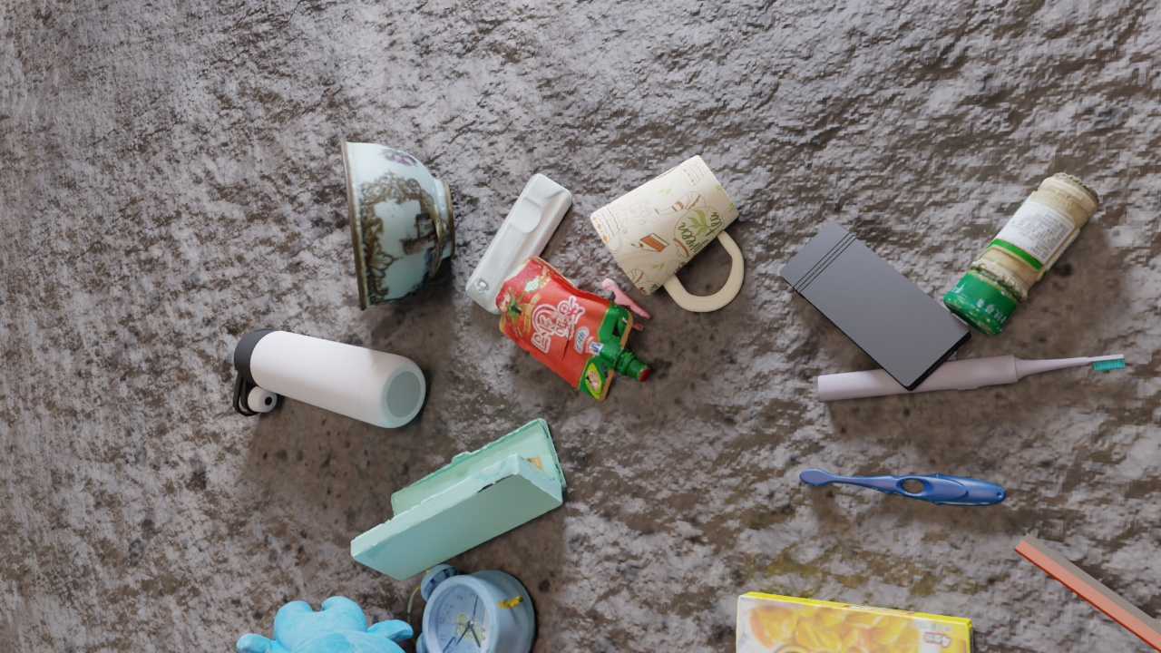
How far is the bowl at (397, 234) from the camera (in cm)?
78.5
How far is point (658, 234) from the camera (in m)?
0.626
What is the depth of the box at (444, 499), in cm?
73.3
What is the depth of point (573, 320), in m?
0.690
